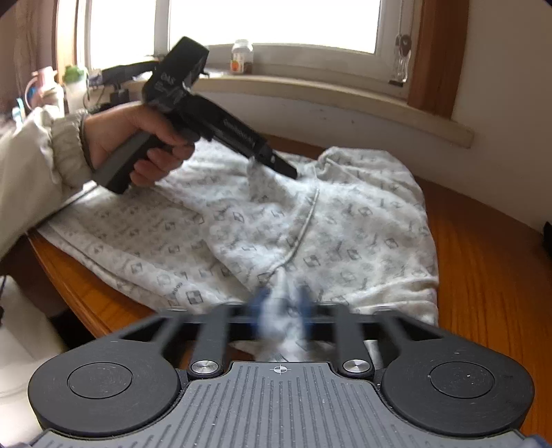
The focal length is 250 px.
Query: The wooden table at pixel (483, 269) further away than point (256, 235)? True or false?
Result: true
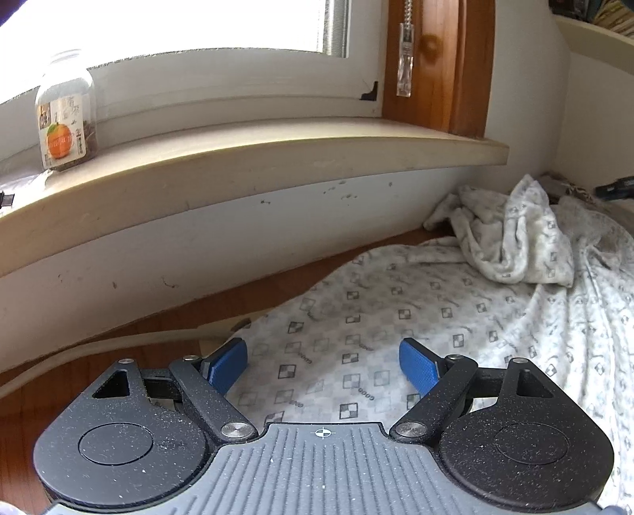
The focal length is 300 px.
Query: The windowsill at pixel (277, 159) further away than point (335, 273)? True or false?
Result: false
